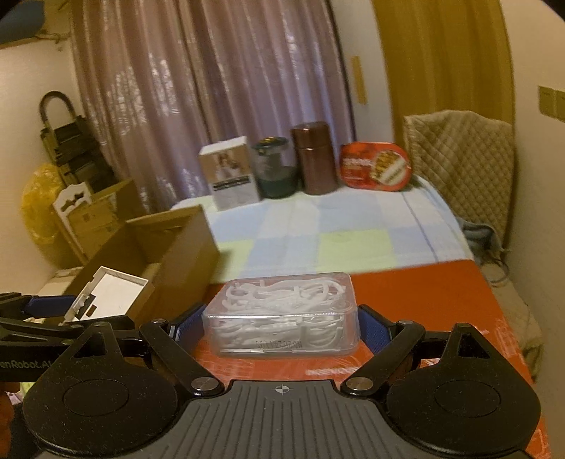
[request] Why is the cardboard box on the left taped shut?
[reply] It isn't taped shut; the box on the left is open at the top.
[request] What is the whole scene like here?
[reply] It looks like an indoor room with a table covered by a pale checked cloth and a red-orange mat, with jars, a box and a red package toward the back. An open cardboard box stands on the left, and a chair with a quilted cover is on the right. Curtains hang behind the table, and black gripper parts fill the bottom of the view.
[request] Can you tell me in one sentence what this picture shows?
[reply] A black gripper is in front of a clear container of white, stringy items, with a table holding a few containers and an open cardboard box behind it.
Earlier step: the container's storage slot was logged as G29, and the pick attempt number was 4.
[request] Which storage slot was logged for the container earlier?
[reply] Slot G29
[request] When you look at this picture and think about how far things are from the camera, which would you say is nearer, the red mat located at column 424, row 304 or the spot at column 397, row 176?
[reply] red mat located at column 424, row 304
